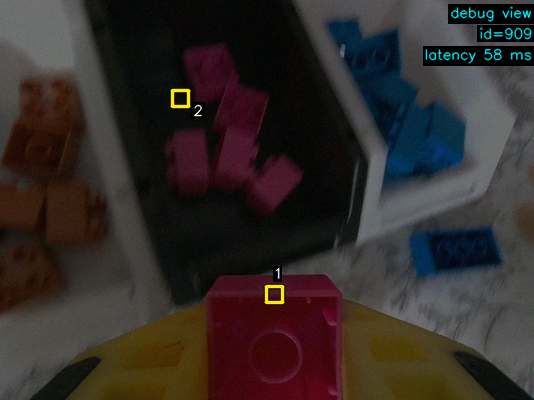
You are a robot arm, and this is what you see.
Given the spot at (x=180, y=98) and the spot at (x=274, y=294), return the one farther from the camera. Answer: the spot at (x=180, y=98)
